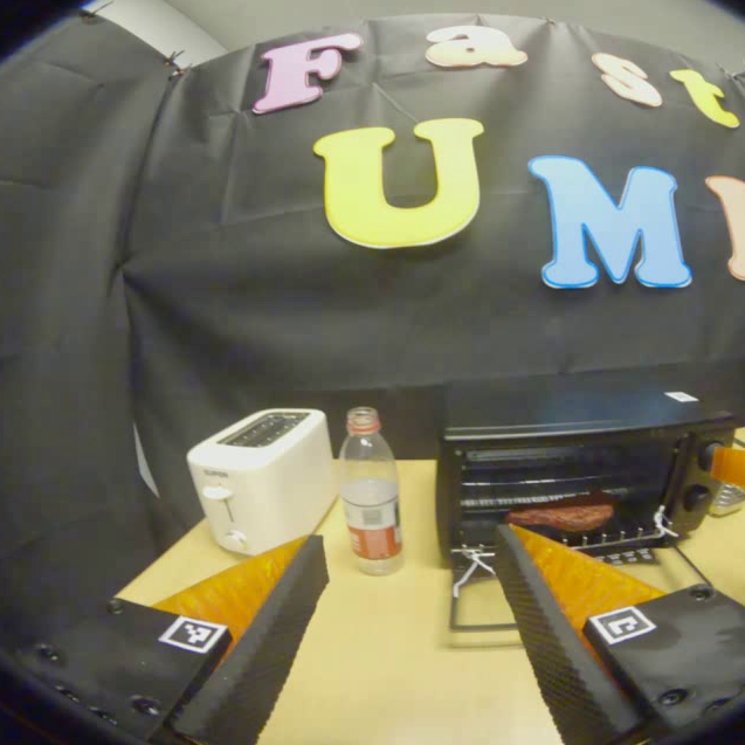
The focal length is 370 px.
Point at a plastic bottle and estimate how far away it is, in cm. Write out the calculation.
Pixel: (367, 463)
Opposite edges: (341, 493), (398, 489)
Size in the image = √((398 − 341)² + (493 − 489)²) = 57 px
Actual size ≈ 6.3 cm
Depth = focal length × actual size ÷ size in the image = 370 × 6.3 ÷ 57 = 40.9 cm
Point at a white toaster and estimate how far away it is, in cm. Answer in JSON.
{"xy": [263, 463], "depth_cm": 40.7}
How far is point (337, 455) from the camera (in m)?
0.777
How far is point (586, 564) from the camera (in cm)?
10.0
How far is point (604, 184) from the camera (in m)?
0.621
